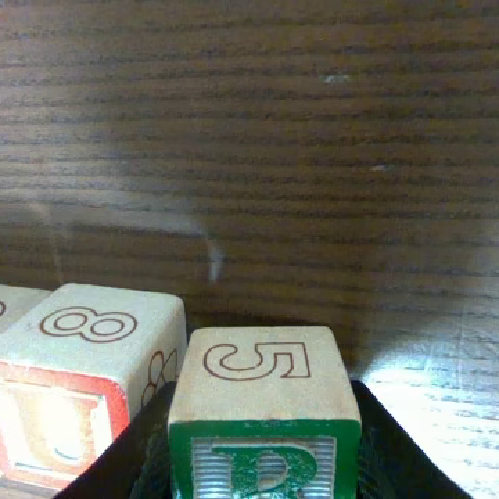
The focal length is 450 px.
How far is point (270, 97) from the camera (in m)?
0.081
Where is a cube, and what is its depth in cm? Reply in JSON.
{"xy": [262, 413], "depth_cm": 7.2}
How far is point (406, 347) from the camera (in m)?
0.095
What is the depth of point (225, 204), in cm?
9.0
